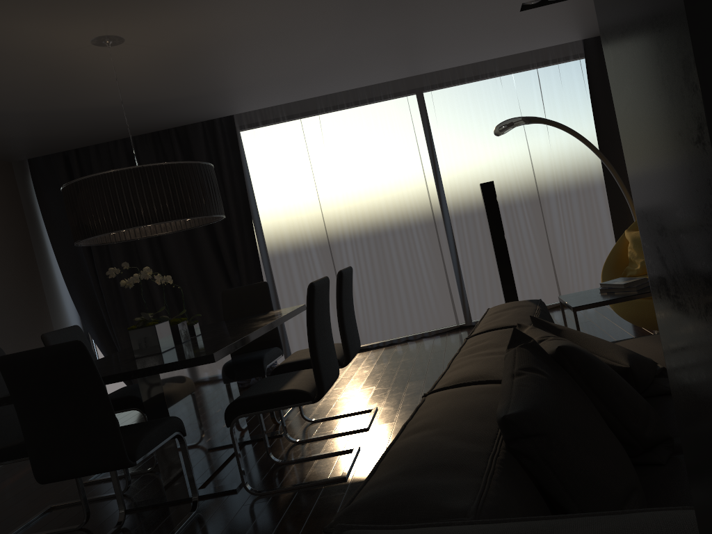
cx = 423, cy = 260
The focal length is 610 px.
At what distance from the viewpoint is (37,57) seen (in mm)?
3438

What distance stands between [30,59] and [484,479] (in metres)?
3.66

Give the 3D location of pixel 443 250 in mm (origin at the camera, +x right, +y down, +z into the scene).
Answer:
(211, -105, 6246)

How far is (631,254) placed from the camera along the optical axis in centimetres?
465

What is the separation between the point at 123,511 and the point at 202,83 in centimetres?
298

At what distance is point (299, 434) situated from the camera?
3.85 meters

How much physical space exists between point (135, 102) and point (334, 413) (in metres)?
2.79

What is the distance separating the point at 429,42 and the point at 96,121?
2.74m

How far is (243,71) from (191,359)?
2563mm

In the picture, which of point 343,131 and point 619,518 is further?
point 343,131

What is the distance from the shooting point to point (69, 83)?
3.94 metres

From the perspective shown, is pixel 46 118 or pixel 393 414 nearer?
pixel 393 414

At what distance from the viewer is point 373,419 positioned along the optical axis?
3828 millimetres

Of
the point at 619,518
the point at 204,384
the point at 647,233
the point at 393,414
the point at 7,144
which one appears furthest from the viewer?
the point at 7,144

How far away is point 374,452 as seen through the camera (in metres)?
3.23

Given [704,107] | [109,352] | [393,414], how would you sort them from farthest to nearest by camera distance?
[109,352], [393,414], [704,107]

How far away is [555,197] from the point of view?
6207mm

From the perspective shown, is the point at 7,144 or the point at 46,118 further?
the point at 7,144

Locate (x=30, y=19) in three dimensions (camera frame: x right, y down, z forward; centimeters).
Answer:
(-191, -118, 298)

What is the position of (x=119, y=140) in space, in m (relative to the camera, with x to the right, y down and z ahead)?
(-2.91, -1.15, 5.85)

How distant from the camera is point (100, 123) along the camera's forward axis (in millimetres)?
5012

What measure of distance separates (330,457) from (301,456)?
0.74ft

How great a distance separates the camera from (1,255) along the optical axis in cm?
523
